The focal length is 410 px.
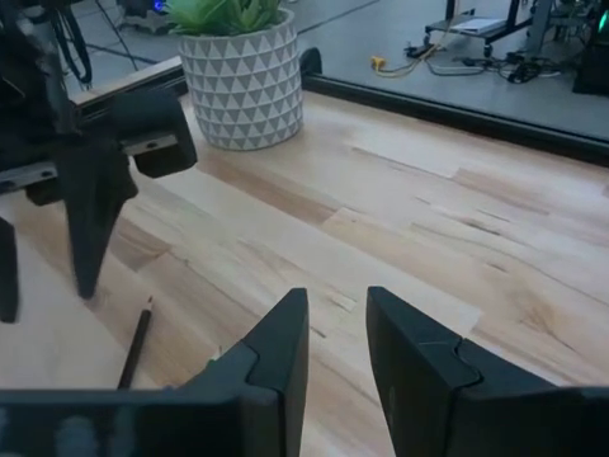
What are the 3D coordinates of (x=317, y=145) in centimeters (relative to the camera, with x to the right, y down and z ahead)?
(1.5, -9.6, 47.8)

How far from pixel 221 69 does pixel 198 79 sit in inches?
1.37

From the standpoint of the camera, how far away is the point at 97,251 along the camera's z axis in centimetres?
21.5

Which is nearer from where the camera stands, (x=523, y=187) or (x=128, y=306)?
(x=128, y=306)

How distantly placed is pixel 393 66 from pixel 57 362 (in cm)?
319.1

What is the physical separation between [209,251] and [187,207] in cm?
7.6

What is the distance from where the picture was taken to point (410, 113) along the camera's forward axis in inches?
20.05

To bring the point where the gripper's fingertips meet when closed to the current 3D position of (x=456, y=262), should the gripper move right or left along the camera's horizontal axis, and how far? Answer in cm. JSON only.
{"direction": "right", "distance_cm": 10.7}

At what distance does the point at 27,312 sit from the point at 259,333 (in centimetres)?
31.9

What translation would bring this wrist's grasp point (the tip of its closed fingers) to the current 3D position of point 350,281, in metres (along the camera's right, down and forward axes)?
(0.025, 0.020, 0.202)

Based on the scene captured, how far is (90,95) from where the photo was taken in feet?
2.06

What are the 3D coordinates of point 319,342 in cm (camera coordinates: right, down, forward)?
(0.9, 7.5, 27.3)

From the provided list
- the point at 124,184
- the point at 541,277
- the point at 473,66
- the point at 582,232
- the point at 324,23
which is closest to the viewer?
the point at 124,184

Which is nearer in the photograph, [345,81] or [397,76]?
[345,81]

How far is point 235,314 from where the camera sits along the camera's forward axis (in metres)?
0.30

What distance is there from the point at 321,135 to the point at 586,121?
2.25 metres

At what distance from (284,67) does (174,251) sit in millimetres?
229

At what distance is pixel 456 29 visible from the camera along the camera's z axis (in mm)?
3154

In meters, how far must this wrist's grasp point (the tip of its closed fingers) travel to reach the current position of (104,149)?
0.17

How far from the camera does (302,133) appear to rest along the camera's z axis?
0.50 meters

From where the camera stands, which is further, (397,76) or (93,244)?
(397,76)

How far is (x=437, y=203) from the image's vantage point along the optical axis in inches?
14.70

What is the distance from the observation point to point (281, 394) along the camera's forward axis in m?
0.06

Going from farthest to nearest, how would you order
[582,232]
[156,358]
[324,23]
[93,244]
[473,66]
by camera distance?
[324,23] → [473,66] → [582,232] → [156,358] → [93,244]

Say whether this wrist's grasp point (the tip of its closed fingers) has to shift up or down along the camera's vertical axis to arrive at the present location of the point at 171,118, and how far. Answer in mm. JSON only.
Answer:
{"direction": "up", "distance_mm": 81}

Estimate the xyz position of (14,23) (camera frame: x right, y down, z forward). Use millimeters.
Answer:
(-133, -94, 185)

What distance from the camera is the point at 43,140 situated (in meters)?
0.22
